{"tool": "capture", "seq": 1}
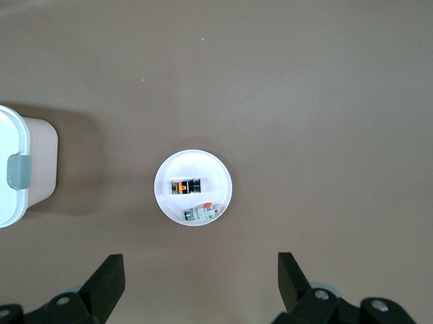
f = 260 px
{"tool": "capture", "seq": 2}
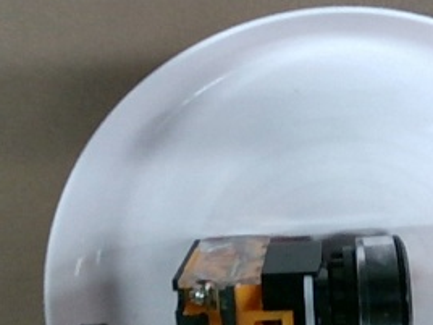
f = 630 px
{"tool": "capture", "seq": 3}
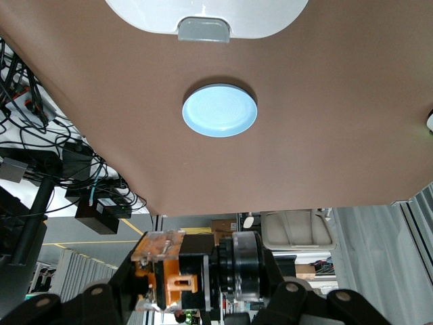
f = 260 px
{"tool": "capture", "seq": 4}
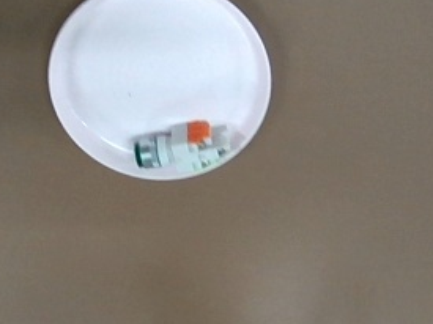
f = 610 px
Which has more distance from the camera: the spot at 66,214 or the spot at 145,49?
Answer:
The spot at 66,214.
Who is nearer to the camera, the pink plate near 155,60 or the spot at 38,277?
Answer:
The pink plate near 155,60.
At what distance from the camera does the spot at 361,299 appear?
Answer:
66.8 cm.
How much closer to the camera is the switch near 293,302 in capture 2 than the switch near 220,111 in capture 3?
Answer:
50.2 cm.
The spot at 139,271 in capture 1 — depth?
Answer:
66.3 cm.
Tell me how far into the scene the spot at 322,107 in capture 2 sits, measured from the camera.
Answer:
19.2 cm.
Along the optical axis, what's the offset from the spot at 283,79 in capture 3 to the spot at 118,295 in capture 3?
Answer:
-47.0 cm.
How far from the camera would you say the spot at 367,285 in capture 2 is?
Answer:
17.6 cm.
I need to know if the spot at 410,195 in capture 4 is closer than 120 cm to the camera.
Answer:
Yes.
